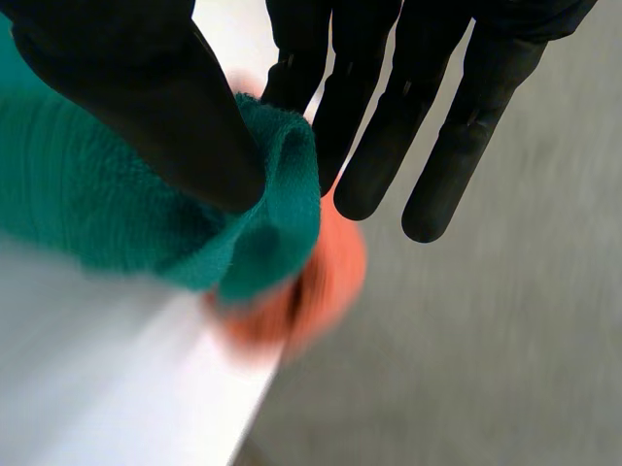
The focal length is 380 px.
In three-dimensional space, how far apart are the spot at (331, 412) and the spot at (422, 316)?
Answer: 388 mm
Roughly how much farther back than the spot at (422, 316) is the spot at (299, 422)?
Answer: 262 mm
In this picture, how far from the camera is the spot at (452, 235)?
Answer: 656 mm
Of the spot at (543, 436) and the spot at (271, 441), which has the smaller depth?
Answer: the spot at (543, 436)
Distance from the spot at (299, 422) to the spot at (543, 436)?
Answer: 564 mm
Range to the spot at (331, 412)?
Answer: 954 mm
